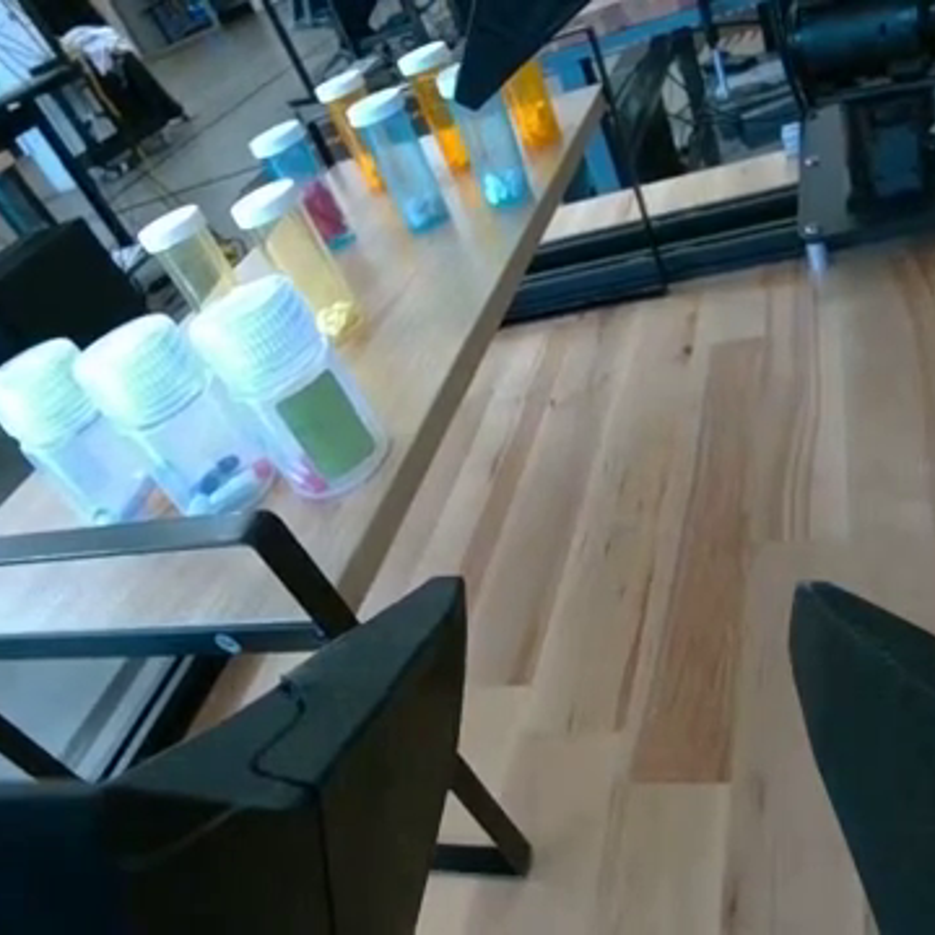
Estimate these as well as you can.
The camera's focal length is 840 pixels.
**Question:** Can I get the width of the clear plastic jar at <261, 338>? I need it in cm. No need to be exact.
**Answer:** 3 cm.

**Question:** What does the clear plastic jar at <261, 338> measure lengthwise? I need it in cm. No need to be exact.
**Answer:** 6 cm.

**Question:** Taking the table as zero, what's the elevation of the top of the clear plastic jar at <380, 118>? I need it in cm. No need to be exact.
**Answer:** 20 cm.

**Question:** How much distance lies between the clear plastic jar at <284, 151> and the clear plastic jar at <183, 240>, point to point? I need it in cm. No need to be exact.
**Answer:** 9 cm.

